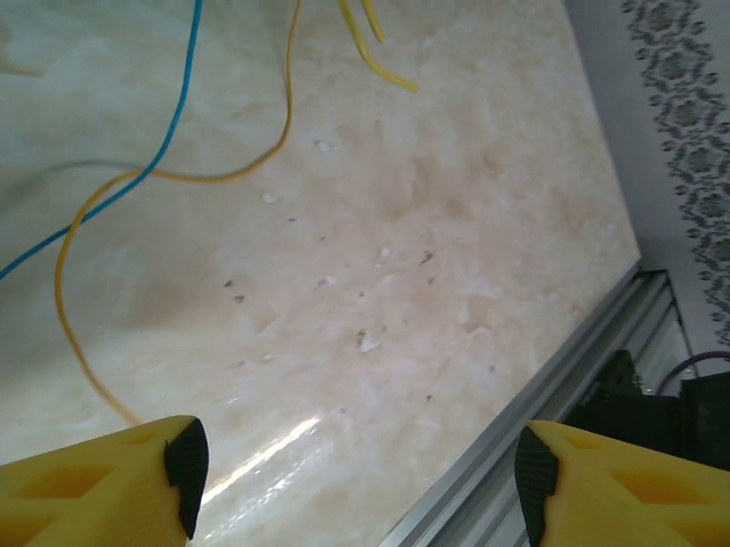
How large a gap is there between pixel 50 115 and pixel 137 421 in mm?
125

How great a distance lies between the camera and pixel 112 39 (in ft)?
0.634

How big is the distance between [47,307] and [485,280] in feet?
0.908

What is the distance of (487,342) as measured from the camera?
1.086ft

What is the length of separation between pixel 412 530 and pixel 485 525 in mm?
71

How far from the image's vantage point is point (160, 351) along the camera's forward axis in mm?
187

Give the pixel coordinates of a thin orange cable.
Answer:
(288, 114)

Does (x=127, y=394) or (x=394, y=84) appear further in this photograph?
(x=394, y=84)

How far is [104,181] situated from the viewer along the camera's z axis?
18.3 centimetres

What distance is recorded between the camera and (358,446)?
24.4 cm

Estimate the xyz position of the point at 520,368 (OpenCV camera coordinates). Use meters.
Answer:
(0.129, 0.072, 0.354)

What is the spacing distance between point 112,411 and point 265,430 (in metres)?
0.067

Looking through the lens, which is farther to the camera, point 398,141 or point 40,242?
point 398,141

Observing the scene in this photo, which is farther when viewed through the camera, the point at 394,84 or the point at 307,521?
the point at 394,84

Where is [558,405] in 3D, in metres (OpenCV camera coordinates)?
(0.173, 0.110, 0.383)

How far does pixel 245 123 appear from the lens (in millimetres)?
229

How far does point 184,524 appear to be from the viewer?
0.085 meters

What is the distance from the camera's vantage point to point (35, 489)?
0.218ft
